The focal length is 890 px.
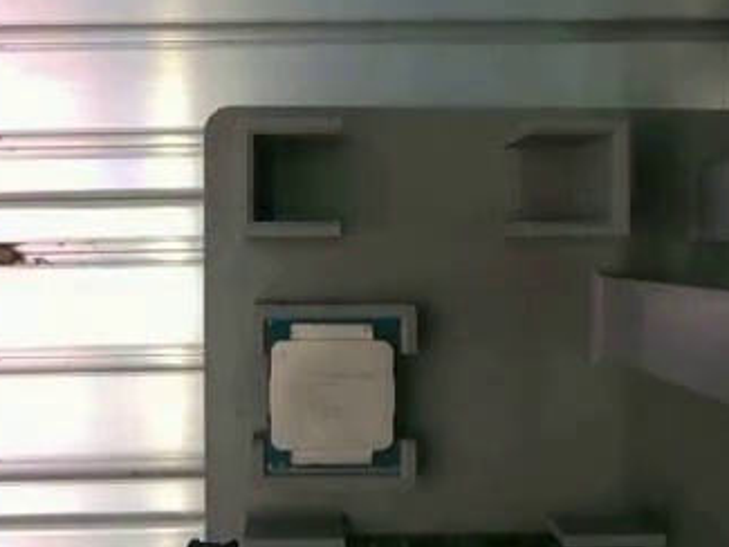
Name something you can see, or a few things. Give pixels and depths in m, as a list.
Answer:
- cpu (330,393): 0.309 m
- tray (505,429): 0.329 m

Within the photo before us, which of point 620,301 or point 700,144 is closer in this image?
point 620,301

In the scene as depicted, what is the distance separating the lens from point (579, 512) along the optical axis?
0.333 meters

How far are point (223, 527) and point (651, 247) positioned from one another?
0.612 feet

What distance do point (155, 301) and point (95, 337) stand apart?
26mm

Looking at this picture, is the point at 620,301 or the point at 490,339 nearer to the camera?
the point at 620,301

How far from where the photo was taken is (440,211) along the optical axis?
12.70 inches

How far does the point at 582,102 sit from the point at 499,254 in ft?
0.214

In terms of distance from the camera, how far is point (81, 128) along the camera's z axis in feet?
1.046

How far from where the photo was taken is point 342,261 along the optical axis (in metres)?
0.321

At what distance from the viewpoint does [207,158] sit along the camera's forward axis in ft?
1.043

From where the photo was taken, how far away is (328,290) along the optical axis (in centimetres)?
32.1

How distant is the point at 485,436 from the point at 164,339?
0.122 metres

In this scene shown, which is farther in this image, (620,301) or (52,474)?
(52,474)

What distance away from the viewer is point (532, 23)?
0.329 m

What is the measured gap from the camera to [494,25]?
328 millimetres

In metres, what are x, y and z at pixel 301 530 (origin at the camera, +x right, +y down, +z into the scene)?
(-0.022, 0.088, 0.309)

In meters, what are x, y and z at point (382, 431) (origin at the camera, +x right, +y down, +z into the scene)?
(0.006, 0.055, 0.311)
